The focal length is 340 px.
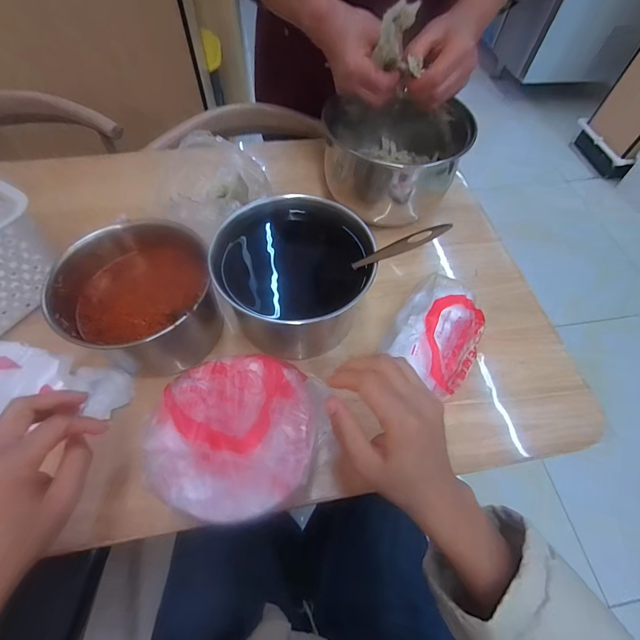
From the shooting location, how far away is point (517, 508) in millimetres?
1022

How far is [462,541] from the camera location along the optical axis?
240mm

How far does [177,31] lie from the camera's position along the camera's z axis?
0.957 meters

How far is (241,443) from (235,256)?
20.0 centimetres

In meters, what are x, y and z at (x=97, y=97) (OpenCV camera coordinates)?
(-0.653, -0.651, 0.993)

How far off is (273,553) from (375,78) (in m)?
0.696

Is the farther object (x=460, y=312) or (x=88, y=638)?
(x=88, y=638)

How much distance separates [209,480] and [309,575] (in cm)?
37.6

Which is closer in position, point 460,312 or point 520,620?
point 520,620

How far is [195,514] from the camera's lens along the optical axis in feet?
0.850

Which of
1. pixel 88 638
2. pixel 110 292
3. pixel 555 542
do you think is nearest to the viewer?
pixel 110 292

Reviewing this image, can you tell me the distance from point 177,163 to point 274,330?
12.76 inches

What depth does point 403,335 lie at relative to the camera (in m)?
0.383

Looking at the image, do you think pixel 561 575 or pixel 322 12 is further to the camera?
pixel 322 12

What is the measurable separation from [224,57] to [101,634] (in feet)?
6.528

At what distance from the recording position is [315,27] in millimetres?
421

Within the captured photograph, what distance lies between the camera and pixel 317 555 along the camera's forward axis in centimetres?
53.6

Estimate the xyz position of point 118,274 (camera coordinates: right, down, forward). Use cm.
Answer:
(-23.2, -5.2, 39.0)

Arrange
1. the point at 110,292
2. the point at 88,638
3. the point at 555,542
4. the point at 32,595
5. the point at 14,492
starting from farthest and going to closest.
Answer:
1. the point at 555,542
2. the point at 88,638
3. the point at 32,595
4. the point at 110,292
5. the point at 14,492

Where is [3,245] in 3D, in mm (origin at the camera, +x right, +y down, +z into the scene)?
(-336, -80, 360)

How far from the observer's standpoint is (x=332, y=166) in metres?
0.483

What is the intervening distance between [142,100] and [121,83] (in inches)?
2.43

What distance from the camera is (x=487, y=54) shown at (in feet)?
6.967
